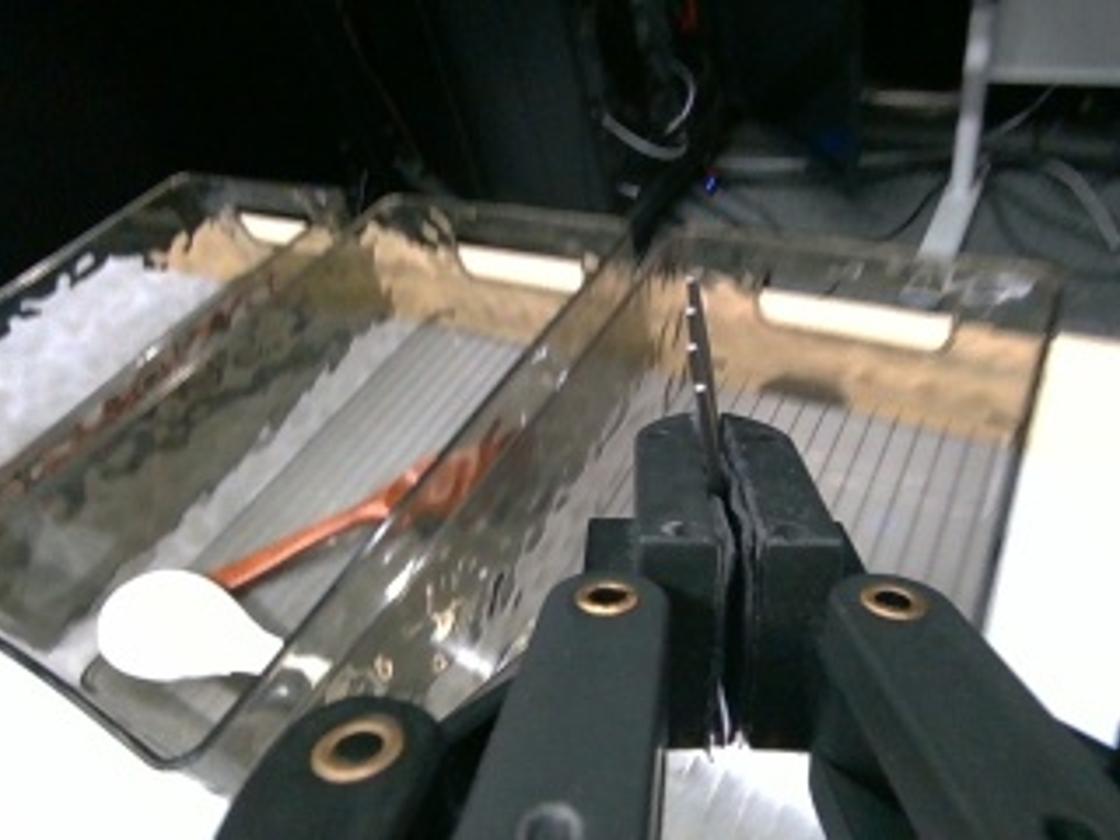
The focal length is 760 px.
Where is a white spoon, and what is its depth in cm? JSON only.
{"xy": [180, 635], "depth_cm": 30.0}
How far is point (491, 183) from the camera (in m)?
1.515
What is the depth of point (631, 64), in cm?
158.5
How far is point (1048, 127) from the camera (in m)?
1.674
